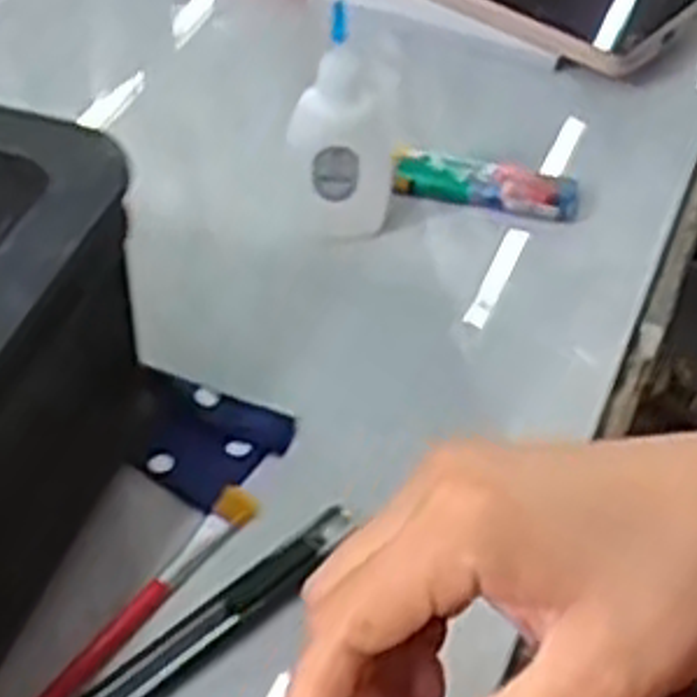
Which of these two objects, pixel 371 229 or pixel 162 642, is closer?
pixel 162 642

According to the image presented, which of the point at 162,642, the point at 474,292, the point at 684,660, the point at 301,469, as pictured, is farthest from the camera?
the point at 474,292

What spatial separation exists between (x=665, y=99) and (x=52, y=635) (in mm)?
311

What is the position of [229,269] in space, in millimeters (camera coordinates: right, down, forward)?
(-45, -30, 488)

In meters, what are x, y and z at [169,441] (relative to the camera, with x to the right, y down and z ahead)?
(-0.061, 0.032, 0.441)

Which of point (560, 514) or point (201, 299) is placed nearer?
point (560, 514)

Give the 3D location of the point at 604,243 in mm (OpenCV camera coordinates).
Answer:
(94, -39, 492)

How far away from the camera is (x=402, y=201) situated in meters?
0.513

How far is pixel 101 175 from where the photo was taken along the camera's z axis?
0.371 meters

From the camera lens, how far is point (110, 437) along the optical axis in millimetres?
434

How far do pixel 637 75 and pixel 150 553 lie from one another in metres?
0.270

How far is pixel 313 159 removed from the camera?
49.0 cm

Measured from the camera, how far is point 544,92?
545 mm

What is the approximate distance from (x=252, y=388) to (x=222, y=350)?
0.064ft

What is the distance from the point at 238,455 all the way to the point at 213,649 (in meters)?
0.071

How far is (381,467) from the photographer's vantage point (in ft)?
1.429

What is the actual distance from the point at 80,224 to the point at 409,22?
256mm

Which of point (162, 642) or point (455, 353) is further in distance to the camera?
point (455, 353)

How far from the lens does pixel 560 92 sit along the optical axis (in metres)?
0.541

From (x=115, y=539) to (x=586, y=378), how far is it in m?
0.171

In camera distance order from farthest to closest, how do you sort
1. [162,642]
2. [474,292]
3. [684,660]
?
1. [474,292]
2. [162,642]
3. [684,660]

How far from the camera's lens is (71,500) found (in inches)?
16.53

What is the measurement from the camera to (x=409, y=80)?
0.590 meters
